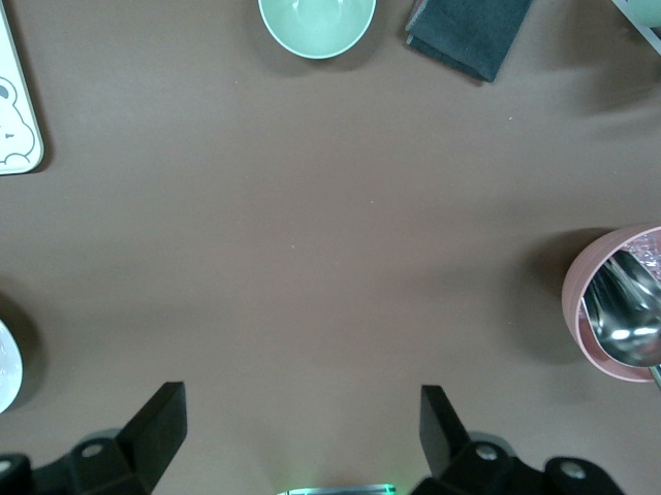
Please provide the x, y, z coordinates, in m, of the pink cup in a frame centered at the closed fingertips of the gripper and aligned with the camera (x right, y up, z forward).
=> [0.305, 0.008, 0.309]
